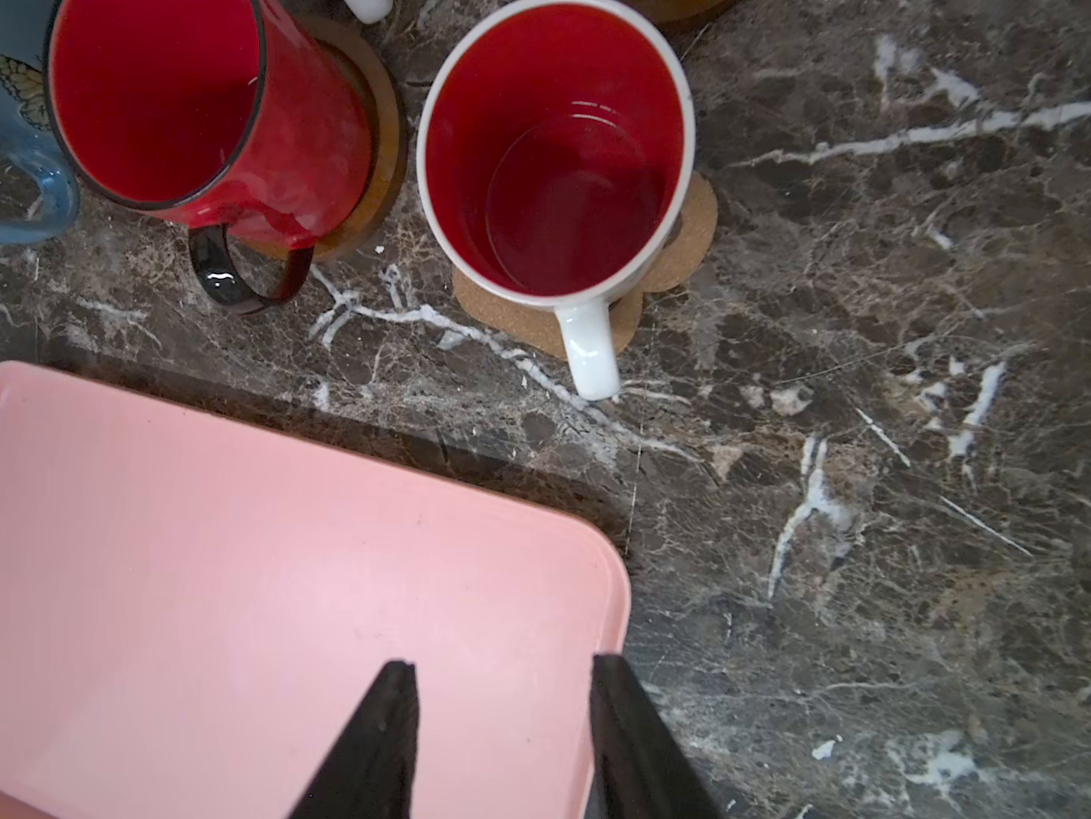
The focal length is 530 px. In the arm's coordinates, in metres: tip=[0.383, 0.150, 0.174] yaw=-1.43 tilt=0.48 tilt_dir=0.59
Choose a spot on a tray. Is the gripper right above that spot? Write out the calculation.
Tray: at (156, 571)
Where the gripper would land: (574, 483)
Offset right in the picture ≈ -0.234 m
Offset up in the picture ≈ -0.056 m
Picture right, in the arm's axes = (cos(yaw), sin(yaw)) = (cos(-1.43), sin(-1.43)) = (0.140, -0.990)
Picture up, in the arm's axes = (-sin(yaw), cos(yaw)) = (0.990, 0.140)
Move = offset right × picture right + offset up × picture up = -0.234 × (0.140, -0.990) + (-0.056) × (0.990, 0.140) = (-0.088, 0.224) m
New position = tip + move = (0.383, 0.150) + (-0.088, 0.224) = (0.295, 0.374) m
Length of the move = √((-0.088)² + 0.224²) = 0.241 m
Lined up (within 0.02 m)? 0.241 ≥ 0.02, so no
